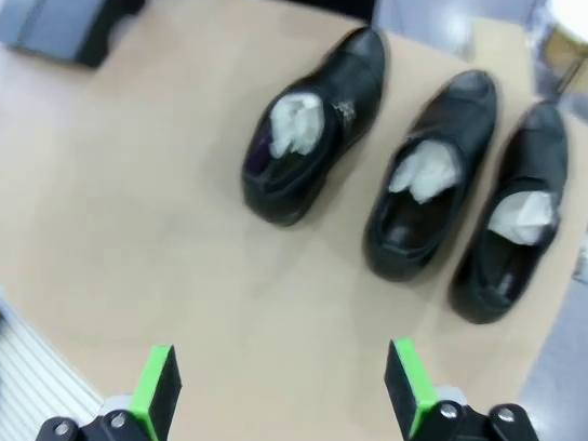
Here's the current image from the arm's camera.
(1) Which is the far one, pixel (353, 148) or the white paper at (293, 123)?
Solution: pixel (353, 148)
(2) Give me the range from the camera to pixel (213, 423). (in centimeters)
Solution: 39.5 cm
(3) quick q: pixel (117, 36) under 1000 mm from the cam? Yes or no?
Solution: yes
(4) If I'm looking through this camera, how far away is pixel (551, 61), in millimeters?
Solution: 1179 mm
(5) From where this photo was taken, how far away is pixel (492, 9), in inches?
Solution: 56.6 in
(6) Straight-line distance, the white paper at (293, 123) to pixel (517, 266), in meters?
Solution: 0.260 m
